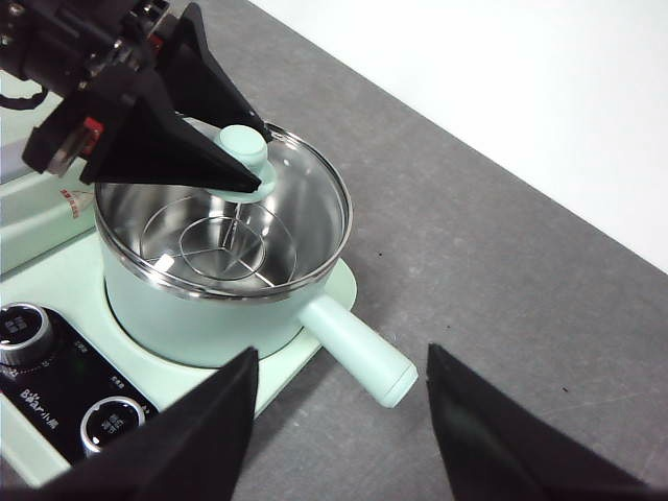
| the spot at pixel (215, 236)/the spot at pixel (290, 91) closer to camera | the spot at pixel (215, 236) |
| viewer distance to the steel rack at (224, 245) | 14 inches |
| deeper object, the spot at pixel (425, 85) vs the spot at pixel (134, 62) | the spot at pixel (425, 85) |
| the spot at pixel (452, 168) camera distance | 26 inches |
